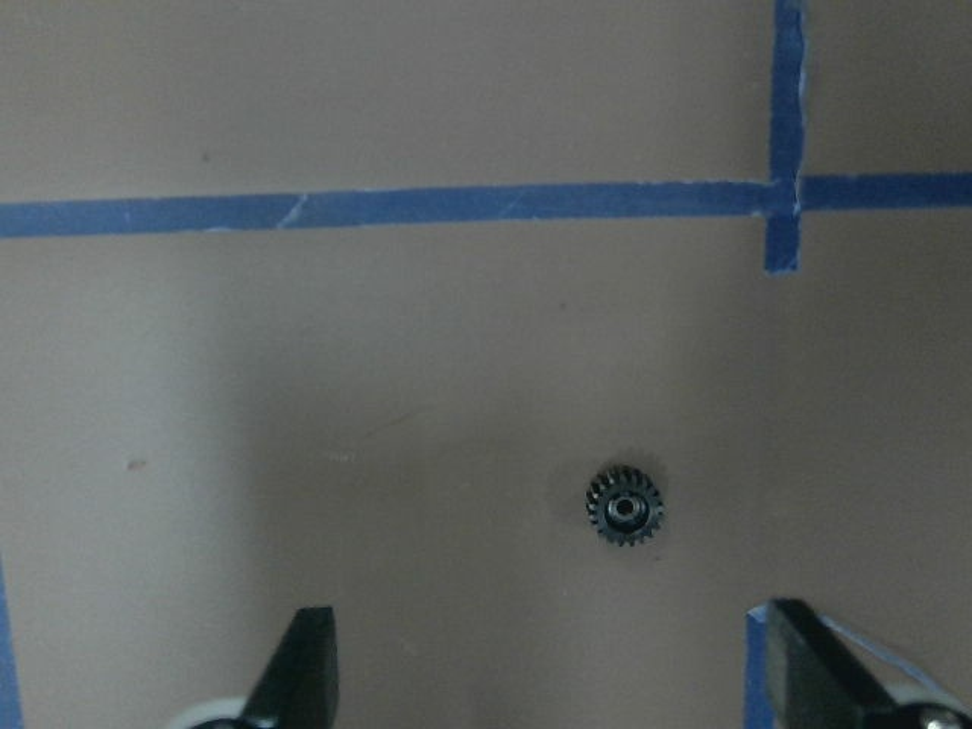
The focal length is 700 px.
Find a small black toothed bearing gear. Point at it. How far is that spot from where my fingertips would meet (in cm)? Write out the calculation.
Where the fingertips would meet: at (544, 620), depth ≈ 16.0 cm
Small black toothed bearing gear: at (626, 509), depth ≈ 21.1 cm
Forward = object depth - fingertip depth = 21.1 - 16.0 = 5.1 cm
Right of the fingertips ≈ 2.9 cm
Down from the fingertips ≈ -1.5 cm
Distance = √(forward² + right² + down²) = √(5.1² + 2.9² + (-1.5)²) = 6.1 cm
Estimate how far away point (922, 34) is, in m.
0.193
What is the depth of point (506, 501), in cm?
21.4
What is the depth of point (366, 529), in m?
0.216
